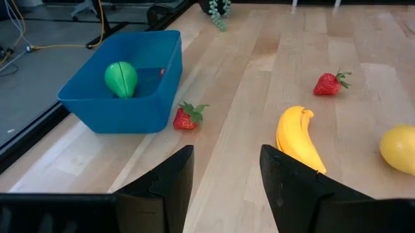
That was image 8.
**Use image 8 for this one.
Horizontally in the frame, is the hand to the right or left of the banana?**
Left

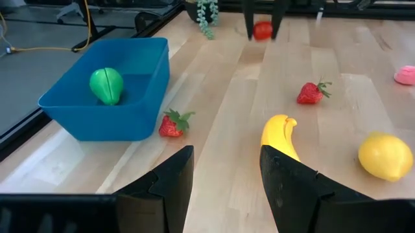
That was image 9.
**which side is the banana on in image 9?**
Right

